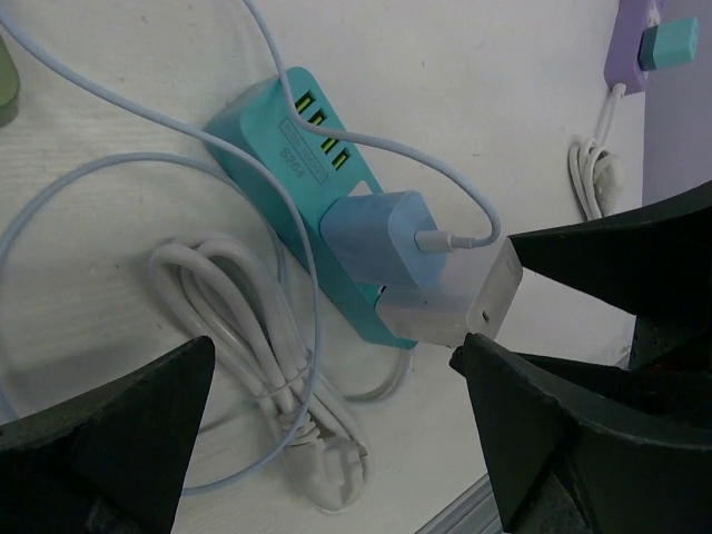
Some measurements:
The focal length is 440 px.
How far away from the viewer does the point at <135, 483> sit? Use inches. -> 3.7 in from the camera.
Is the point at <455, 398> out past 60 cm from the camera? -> No
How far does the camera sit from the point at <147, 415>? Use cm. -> It's roughly 10.0 cm from the lens.
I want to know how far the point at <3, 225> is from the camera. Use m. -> The point at <3, 225> sits about 0.151 m away.
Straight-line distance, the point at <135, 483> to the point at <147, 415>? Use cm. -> ~1.4 cm
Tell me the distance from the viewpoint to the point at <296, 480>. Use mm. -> Roughly 212 mm.
